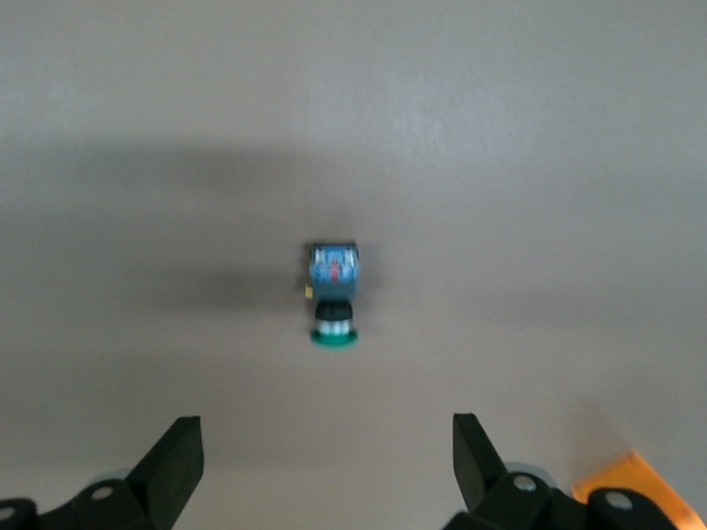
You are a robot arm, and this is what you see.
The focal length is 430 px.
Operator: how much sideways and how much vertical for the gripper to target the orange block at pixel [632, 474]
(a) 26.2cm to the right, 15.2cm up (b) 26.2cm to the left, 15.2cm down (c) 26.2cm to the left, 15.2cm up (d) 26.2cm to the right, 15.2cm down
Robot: d
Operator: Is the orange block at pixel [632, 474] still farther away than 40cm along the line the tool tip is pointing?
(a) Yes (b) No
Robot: b
